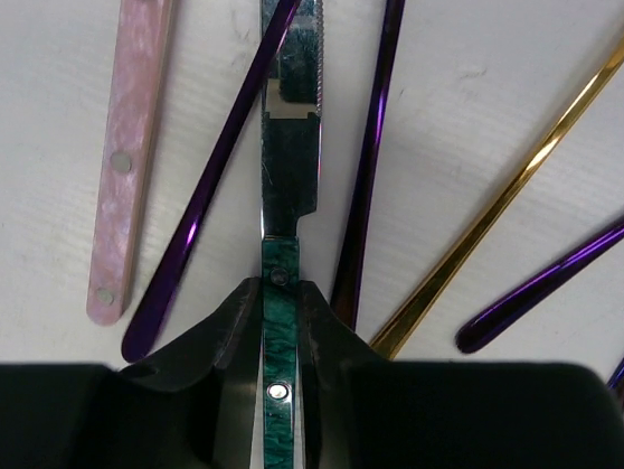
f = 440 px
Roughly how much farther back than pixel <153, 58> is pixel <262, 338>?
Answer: about 2.6cm
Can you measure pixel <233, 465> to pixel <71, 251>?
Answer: about 9.2cm
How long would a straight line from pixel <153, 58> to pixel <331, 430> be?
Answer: about 10.4cm
